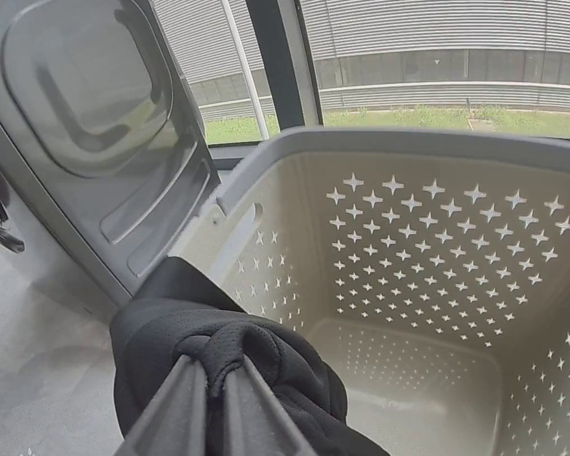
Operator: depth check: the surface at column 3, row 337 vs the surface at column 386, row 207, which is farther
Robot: the surface at column 3, row 337
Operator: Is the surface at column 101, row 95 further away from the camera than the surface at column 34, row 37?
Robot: yep
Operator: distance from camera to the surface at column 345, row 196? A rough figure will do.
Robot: 31 centimeters
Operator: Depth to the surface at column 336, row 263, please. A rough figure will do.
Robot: 38 centimeters
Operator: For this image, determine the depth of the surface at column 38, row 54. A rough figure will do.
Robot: 22 centimeters
